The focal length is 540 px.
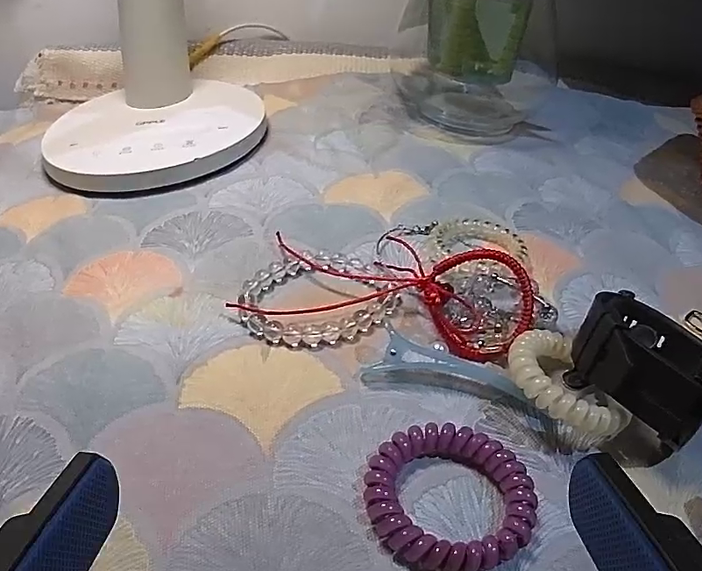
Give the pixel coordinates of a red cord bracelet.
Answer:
(474,298)

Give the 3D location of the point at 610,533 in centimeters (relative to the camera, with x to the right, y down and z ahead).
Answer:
(4.9, 4.7, 8.6)

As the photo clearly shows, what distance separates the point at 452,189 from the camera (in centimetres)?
31.2

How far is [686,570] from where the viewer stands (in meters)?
0.065

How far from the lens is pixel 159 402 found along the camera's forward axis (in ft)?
0.601

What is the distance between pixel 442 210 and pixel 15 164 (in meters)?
0.294

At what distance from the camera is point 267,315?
22.2 cm

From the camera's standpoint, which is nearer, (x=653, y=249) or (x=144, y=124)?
(x=653, y=249)

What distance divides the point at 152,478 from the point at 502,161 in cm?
29.0

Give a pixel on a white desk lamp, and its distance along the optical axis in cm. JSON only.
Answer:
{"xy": [154, 132], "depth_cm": 32.5}

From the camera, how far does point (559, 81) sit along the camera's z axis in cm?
46.3

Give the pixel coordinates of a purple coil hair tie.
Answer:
(452,502)

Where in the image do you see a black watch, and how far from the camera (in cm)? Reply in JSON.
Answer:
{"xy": [654, 373], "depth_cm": 15.8}

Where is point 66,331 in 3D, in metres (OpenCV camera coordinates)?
(-0.121, 0.019, 0.207)

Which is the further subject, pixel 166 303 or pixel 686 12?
pixel 686 12

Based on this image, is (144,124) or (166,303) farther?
(144,124)

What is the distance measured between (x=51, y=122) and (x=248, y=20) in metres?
0.189

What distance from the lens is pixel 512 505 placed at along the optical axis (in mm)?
150

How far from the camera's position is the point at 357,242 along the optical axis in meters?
0.266

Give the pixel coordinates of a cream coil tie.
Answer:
[555, 390]

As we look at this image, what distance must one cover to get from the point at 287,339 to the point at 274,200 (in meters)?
0.106

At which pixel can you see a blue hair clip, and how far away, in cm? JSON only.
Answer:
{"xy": [430, 363], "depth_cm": 19.5}

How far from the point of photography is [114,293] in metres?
0.227
